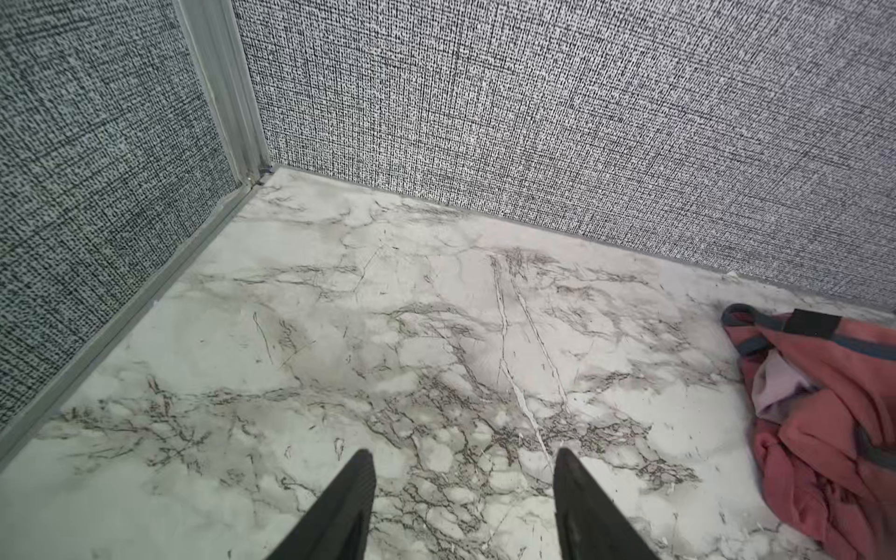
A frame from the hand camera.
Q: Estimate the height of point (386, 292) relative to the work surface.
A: approximately 0.0cm
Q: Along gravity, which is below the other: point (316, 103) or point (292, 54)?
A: point (316, 103)
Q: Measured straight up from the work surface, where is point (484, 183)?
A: approximately 2.5cm
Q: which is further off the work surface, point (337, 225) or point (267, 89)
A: point (267, 89)
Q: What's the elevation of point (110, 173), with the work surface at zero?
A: approximately 6.0cm
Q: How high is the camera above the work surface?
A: approximately 29.1cm
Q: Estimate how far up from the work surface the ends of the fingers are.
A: approximately 18.8cm
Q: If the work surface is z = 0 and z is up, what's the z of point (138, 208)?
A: approximately 1.7cm
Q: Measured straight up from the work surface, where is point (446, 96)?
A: approximately 12.8cm
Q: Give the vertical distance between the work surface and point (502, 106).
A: approximately 13.3cm
